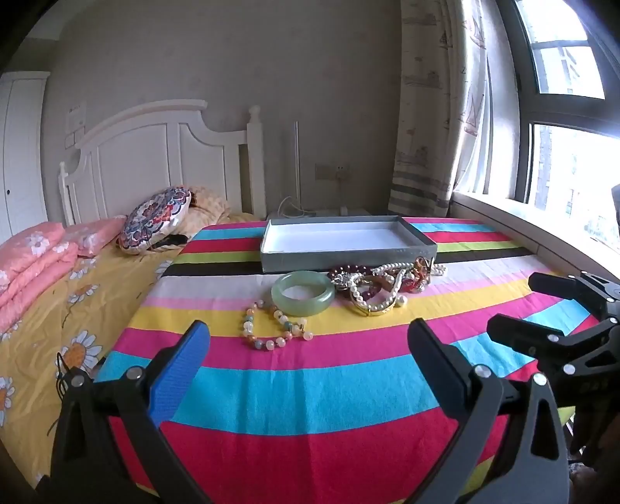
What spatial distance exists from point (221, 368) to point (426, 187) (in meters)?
0.972

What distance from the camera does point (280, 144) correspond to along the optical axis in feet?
3.606

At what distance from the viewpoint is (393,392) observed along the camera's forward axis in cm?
17.1

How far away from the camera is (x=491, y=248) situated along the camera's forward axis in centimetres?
43.3

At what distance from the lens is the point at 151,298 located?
0.293 meters

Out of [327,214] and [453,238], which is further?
[327,214]

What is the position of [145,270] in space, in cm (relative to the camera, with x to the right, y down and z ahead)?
(-57.2, 5.1, 69.0)

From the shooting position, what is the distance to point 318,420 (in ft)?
0.502

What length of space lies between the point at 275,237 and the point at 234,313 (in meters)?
0.230

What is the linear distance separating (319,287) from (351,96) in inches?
44.31

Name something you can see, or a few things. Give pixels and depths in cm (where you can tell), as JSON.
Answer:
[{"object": "bead bracelet", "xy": [273, 326]}, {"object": "empty grey box", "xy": [347, 244]}, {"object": "green bangle", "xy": [303, 297]}, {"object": "striped cloth", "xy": [310, 396], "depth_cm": 17.5}]

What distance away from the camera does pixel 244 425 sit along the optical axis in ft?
0.480

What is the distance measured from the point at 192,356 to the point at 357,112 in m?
1.278

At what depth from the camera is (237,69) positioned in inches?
35.88

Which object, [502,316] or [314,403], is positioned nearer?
[502,316]

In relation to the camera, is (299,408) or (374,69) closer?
(299,408)

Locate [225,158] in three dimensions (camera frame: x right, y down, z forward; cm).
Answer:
(-42.2, -48.9, 108.4)

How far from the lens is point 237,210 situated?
3.946ft
